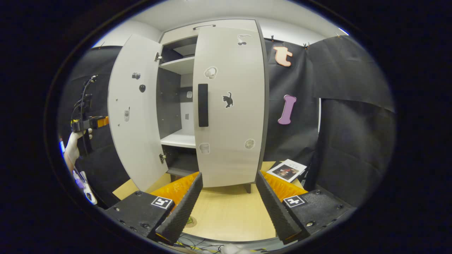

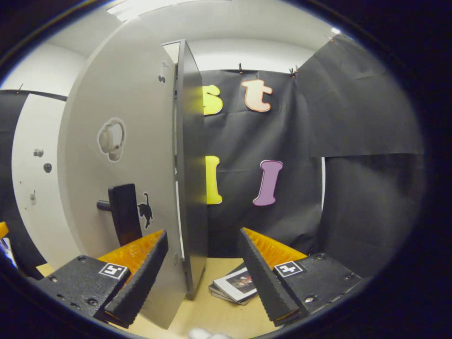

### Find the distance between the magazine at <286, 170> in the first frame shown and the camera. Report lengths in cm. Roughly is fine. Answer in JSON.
{"result_cm": 59}

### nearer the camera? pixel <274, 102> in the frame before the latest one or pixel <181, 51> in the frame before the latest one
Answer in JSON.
{"result": "pixel <181, 51> in the frame before the latest one"}

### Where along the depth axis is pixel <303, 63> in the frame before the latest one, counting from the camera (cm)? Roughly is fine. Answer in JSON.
{"result_cm": 73}

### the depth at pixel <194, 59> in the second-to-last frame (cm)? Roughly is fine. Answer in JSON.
{"result_cm": 41}

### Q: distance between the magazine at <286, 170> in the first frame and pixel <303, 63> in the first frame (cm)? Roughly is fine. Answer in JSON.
{"result_cm": 110}

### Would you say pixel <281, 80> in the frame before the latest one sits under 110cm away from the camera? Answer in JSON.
{"result": true}

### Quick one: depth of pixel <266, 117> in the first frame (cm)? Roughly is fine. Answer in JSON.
{"result_cm": 39}

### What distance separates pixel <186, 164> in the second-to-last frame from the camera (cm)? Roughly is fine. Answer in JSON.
{"result_cm": 62}

